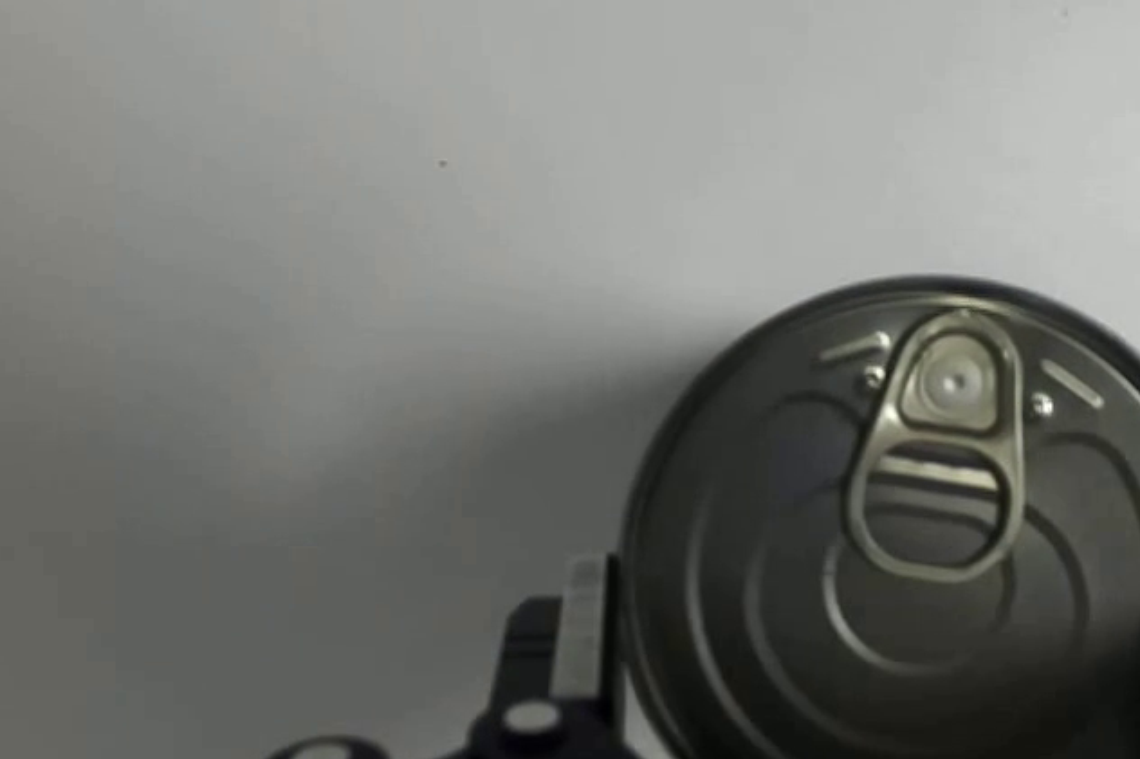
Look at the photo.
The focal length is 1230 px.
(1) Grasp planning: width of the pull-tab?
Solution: 0.7 inches
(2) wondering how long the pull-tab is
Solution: 1.2 inches
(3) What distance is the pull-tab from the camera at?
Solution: 5.7 inches
